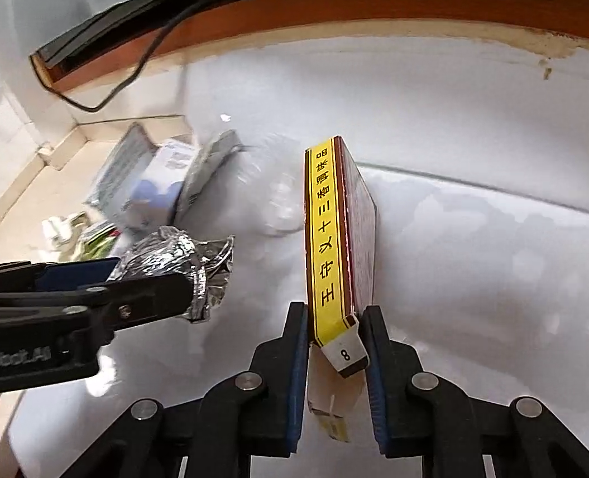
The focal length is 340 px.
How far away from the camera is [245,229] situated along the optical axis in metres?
0.241

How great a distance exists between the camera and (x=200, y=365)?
187mm

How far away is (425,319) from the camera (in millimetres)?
160

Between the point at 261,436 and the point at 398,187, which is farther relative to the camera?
the point at 398,187

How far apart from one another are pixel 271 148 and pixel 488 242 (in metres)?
0.192

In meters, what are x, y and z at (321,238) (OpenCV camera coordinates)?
(0.011, 0.000, 0.136)

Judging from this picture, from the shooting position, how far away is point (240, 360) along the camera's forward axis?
18.2cm

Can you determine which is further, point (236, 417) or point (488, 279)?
point (488, 279)

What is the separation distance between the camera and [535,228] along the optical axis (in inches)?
6.43

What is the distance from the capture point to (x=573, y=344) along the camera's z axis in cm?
12.1

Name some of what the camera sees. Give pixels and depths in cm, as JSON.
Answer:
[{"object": "yellow box", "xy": [339, 241], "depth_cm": 13.2}]

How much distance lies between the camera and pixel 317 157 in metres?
0.162

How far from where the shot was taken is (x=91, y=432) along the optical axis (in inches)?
6.99

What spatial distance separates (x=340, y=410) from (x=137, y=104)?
1.330ft

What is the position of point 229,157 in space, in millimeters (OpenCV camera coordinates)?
(-60, -73, 304)

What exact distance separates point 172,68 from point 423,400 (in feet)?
1.113

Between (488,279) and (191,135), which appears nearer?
(488,279)

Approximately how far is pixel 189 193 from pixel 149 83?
0.174 m
